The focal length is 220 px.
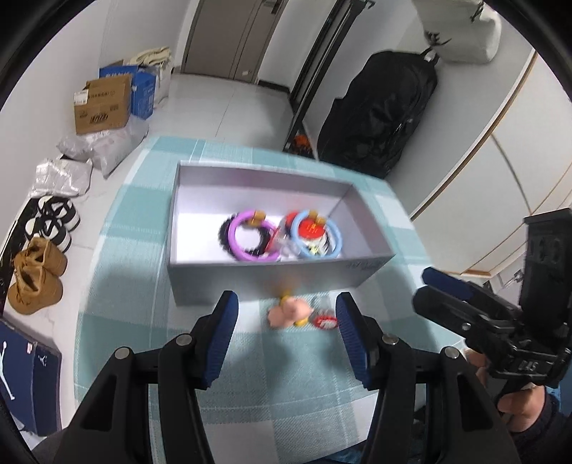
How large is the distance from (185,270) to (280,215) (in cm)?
14.5

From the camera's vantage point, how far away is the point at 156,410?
0.098 metres

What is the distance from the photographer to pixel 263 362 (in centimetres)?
15.0

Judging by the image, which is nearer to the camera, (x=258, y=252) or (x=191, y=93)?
(x=258, y=252)

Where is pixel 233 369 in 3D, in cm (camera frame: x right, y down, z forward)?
(-3.8, 9.2, 13.9)

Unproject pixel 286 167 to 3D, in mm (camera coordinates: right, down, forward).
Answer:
(2, -114, 319)

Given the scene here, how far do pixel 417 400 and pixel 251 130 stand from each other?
1408mm

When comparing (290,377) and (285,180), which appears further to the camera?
(285,180)

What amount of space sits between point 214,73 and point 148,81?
4.423 feet

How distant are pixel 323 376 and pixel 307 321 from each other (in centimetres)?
5.1

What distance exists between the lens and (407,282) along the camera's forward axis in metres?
0.259

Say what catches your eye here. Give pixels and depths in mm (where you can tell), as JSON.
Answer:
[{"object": "purple plastic bangle", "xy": [250, 237]}, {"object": "light blue bangle", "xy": [315, 236]}, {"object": "teal-and-white checked counter", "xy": [143, 293], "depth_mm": 145}, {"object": "grey open cardboard box", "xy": [200, 278], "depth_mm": 125}]

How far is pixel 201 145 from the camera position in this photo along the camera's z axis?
0.925 ft

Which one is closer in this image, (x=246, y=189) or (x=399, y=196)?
(x=246, y=189)

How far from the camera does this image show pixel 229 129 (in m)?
1.148

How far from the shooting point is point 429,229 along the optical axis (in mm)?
561

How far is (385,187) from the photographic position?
1.314 feet

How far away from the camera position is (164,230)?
184 millimetres
